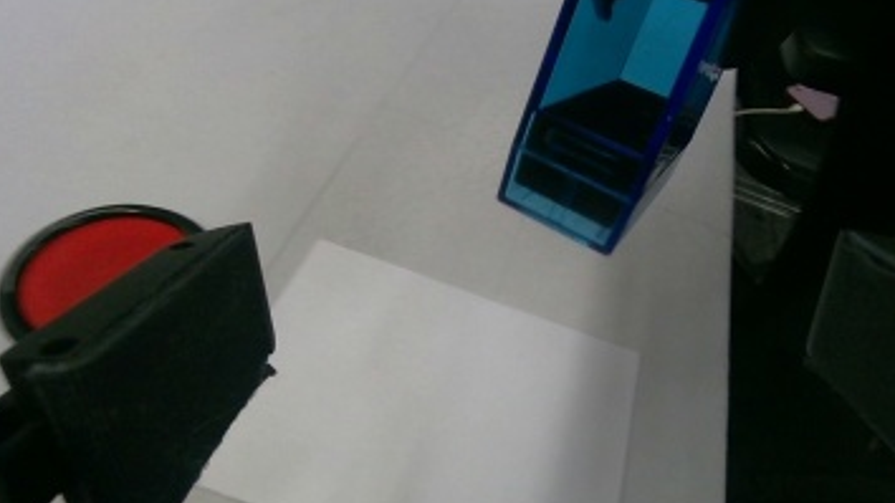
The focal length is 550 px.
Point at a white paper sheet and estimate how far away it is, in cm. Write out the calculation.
Pixel: (433, 423)
Endpoints: (282, 370), (621, 487)
Size in the image = sqrt((621 - 282)**2 + (487 - 370)**2) = 359 px
Real size ~ 13.3 cm
Depth = focal length * real size / size in the image = 550 * 13.3 / 359 = 20.4 cm
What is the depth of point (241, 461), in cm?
18.2
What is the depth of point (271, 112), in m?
0.27
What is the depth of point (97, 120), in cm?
24.9
